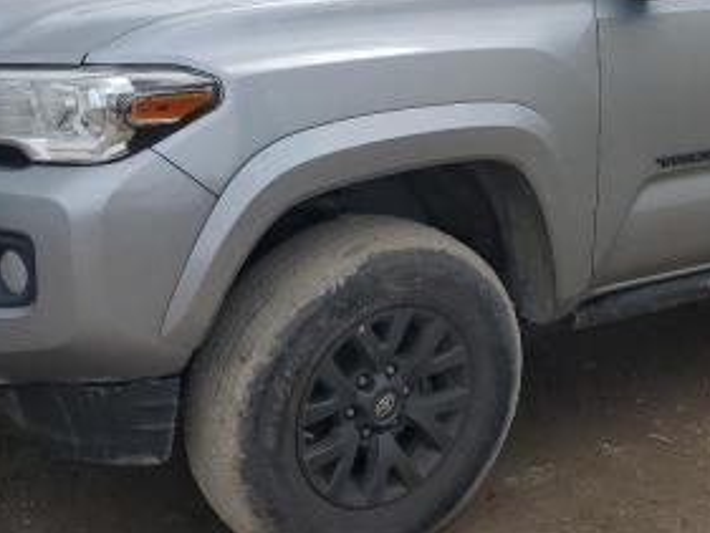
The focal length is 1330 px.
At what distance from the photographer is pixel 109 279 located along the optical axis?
8.57ft

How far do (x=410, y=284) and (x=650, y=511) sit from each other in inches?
39.6

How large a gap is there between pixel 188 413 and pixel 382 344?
1.46 feet

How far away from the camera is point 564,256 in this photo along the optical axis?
3.30m

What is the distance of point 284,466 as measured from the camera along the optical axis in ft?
9.65

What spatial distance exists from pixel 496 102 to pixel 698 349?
75.2 inches

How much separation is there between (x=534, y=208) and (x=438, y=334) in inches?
15.8

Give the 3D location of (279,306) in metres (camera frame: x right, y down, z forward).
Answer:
(-0.16, 0.08, 2.85)

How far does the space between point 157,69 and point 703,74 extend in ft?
4.97

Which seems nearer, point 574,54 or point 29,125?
point 29,125

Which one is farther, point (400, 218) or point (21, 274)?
point (400, 218)

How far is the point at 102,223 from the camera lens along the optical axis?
102 inches

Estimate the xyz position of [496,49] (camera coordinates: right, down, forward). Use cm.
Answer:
(32, -50, 303)

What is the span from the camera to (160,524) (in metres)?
3.47

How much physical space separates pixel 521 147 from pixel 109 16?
0.98 meters

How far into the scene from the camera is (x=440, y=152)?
2.97 metres

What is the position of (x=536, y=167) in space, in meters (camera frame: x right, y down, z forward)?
(0.43, -0.23, 3.14)

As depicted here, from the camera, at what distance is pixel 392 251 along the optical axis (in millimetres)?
2966

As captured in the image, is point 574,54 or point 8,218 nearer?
point 8,218

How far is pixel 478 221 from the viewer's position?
3380mm

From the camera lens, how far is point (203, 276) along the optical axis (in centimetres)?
270
